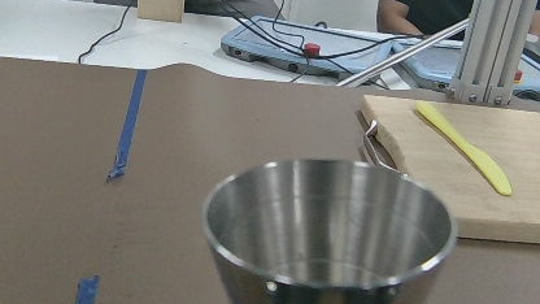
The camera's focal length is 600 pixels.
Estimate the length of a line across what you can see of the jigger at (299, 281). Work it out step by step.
True span ~ 4.7 cm
Opposite edges: (222, 281), (431, 281)
Span in the image = 431 - 222 = 209 px
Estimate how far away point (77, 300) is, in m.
0.332
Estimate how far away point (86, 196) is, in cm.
42.9
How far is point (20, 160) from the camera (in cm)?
46.2
